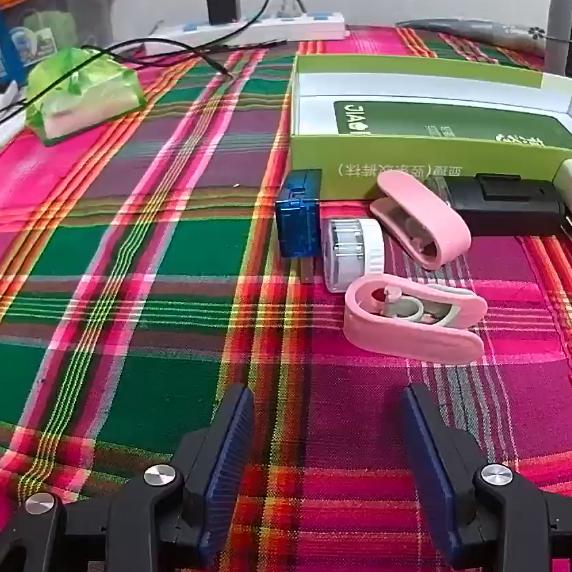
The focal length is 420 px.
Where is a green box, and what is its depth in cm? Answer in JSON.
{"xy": [366, 114], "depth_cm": 27.0}
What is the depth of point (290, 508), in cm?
10.4
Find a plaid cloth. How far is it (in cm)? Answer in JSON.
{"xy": [73, 318], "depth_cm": 15.1}
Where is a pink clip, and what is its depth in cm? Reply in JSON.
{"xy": [422, 223], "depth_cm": 15.7}
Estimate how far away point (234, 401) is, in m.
0.106
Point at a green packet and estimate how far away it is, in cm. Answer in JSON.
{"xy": [99, 92], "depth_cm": 26.2}
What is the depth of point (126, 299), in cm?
15.8
